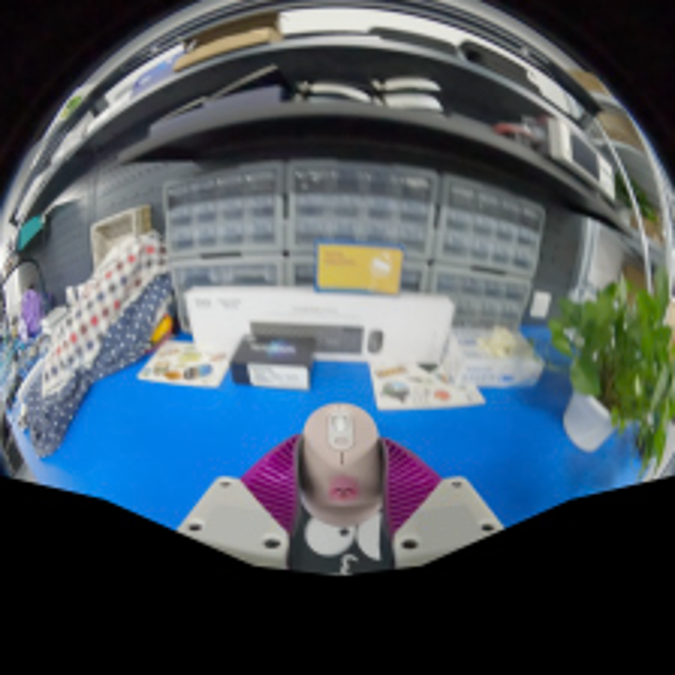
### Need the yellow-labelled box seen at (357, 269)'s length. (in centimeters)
Maybe 14.2 cm.

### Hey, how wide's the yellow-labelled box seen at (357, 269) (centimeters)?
About 8.0 cm.

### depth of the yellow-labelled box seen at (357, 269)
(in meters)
0.448 m, roughly.

